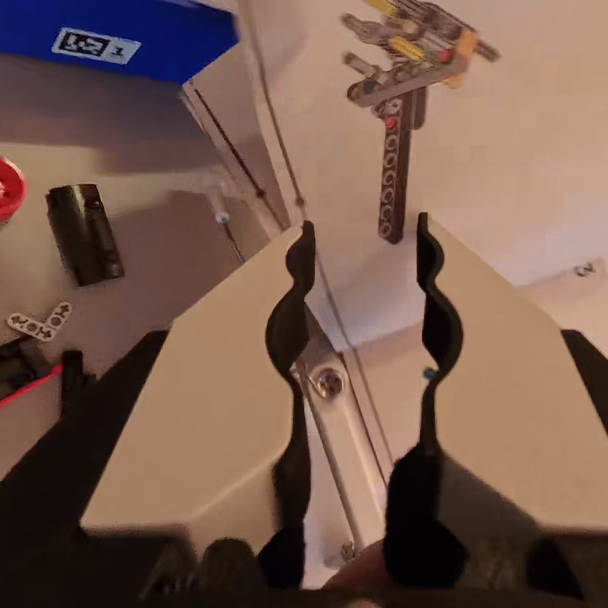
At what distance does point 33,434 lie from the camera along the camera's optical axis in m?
0.292

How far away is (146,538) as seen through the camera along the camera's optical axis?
6.6 cm

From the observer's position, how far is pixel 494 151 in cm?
14.1

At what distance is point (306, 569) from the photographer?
1.192 ft

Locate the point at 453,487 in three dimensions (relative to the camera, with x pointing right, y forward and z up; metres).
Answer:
(0.021, 0.070, -0.025)

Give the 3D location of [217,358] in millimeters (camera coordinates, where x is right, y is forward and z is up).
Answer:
(-14, 90, -9)

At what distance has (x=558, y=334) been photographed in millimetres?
88

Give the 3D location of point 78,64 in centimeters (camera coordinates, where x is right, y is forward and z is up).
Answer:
(-13.4, 32.7, 14.7)

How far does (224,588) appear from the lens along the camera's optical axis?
59 millimetres

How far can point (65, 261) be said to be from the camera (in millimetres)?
311

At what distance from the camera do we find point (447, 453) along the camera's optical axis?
2.78 inches

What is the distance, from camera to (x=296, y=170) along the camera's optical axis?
156 mm
